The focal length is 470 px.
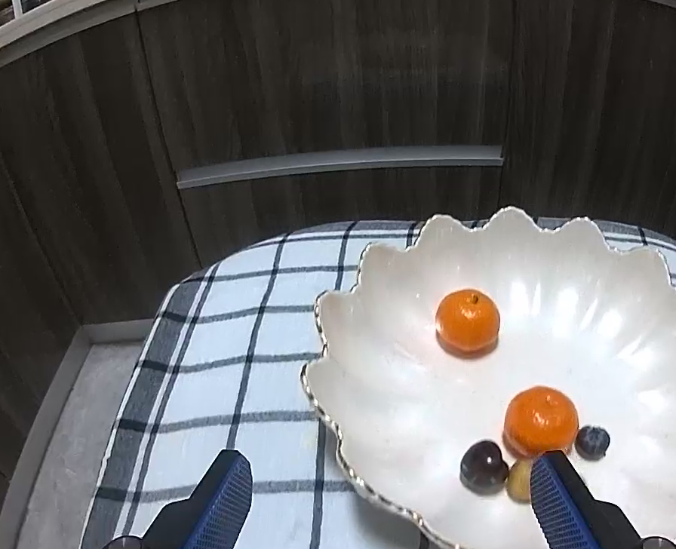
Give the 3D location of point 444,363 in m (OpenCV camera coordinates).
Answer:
(0.075, 0.062, 0.314)

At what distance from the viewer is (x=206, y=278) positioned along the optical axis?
0.43m

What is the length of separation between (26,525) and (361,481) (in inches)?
36.56

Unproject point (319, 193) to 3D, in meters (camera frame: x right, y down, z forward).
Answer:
(-0.034, -0.145, 0.823)

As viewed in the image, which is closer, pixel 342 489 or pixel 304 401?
pixel 342 489

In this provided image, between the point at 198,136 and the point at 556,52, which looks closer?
the point at 556,52

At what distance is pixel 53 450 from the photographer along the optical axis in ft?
2.75

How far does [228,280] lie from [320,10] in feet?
1.52

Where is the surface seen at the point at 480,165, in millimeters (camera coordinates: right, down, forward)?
(244, -197, 774)

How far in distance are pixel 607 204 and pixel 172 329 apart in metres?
0.81

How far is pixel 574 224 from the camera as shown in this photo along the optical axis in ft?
1.11

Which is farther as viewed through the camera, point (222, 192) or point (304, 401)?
point (222, 192)

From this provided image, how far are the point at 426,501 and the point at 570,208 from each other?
76.0cm

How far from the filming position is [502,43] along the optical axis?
64.1cm

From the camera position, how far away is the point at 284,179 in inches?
31.74

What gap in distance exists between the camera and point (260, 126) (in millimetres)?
751

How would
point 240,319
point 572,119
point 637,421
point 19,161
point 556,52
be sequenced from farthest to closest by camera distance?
point 19,161 → point 572,119 → point 556,52 → point 240,319 → point 637,421

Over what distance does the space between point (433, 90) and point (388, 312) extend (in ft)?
1.68

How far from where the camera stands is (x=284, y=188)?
81.7 centimetres

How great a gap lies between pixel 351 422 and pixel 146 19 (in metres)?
0.71

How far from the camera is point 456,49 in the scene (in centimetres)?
65.6

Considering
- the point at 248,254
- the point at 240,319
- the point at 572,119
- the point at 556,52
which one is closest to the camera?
the point at 240,319

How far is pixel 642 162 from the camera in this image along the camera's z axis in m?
0.73
